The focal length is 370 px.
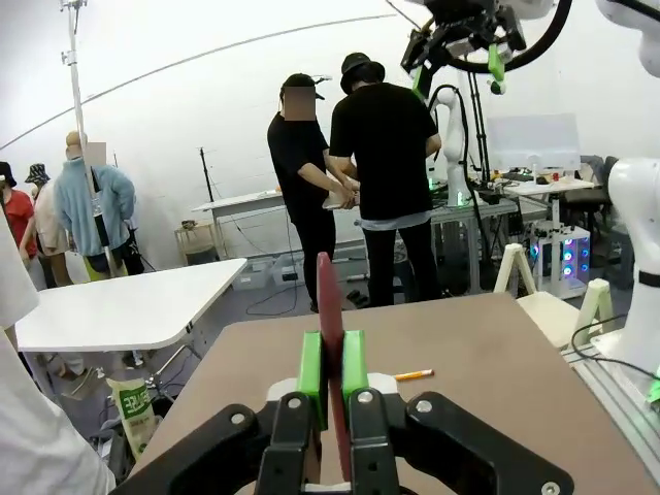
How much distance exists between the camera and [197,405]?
1.690ft

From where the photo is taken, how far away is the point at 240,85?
380.4 cm

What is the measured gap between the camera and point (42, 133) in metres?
4.104

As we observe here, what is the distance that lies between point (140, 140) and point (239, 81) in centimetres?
146.2

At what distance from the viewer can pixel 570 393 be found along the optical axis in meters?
0.394

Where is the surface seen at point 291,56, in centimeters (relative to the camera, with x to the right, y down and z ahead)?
(-43.1, -218.1, 366.5)

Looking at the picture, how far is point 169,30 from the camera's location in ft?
11.889

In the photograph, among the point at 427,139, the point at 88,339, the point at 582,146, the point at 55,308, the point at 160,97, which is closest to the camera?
the point at 88,339

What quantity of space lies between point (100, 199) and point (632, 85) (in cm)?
470.4

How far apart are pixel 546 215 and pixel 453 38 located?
2.462 metres

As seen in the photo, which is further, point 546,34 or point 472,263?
point 472,263

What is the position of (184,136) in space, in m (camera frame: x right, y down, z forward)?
(-1.731, -1.410, 4.027)

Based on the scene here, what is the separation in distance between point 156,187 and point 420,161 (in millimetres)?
3585

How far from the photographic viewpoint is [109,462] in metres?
1.168

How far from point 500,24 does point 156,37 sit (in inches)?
185.64

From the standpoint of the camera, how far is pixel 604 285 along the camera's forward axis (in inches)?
28.08

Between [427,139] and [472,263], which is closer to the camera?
[427,139]

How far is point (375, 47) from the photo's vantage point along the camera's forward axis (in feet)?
11.621

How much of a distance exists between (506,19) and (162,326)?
89.7cm

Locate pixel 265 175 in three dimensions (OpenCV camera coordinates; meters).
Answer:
(-0.733, -0.902, 4.087)

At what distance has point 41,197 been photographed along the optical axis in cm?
270.8

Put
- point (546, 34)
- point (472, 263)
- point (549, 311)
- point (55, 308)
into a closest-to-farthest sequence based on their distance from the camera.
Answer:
point (546, 34) → point (549, 311) → point (55, 308) → point (472, 263)

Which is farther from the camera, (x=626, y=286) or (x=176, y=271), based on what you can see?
(x=626, y=286)
